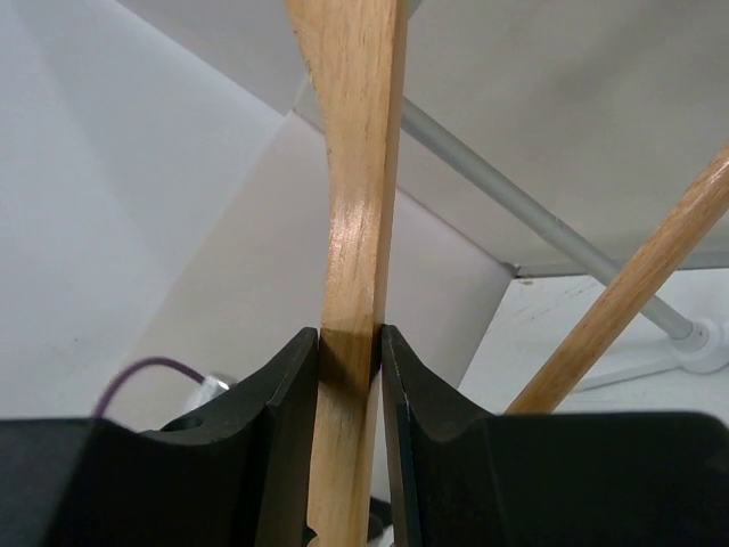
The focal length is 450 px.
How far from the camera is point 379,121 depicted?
4.95 inches

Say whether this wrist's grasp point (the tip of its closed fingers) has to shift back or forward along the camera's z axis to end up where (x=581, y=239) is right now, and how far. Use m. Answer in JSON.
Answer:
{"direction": "forward", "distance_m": 0.267}

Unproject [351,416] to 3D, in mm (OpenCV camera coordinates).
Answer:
(-5, 42, 136)

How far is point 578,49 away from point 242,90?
0.606 meters

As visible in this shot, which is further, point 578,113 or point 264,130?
point 264,130

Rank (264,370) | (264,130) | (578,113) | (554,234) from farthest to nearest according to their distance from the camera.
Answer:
(264,130), (578,113), (554,234), (264,370)

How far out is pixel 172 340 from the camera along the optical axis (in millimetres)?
767

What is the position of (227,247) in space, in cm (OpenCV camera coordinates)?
(-24.7, -5.1, 79.7)

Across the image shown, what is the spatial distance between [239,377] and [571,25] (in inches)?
27.59

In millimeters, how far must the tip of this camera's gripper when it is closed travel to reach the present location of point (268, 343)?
699

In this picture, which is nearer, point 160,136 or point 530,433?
point 530,433

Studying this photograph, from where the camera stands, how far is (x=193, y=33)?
0.736 m

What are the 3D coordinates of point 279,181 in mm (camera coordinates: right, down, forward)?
(-160, -174, 827)

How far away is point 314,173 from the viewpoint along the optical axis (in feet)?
2.780

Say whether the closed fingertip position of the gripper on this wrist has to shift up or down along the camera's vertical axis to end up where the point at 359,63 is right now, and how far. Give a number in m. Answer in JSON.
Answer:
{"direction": "up", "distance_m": 0.079}

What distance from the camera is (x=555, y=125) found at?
503 mm

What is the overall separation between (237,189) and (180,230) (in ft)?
0.400

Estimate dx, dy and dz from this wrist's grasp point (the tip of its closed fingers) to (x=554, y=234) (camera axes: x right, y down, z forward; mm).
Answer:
(174, -57, 254)

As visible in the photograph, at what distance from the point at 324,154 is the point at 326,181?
5.2cm

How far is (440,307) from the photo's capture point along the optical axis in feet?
3.054

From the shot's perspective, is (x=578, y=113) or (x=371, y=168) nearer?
(x=371, y=168)

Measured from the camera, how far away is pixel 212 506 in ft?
0.182

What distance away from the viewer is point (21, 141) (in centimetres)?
71.0

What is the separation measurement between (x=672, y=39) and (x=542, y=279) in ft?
1.685

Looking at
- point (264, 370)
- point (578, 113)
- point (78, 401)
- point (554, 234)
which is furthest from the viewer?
point (78, 401)

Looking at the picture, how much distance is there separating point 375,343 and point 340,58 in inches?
3.27

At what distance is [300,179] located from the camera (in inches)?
33.01
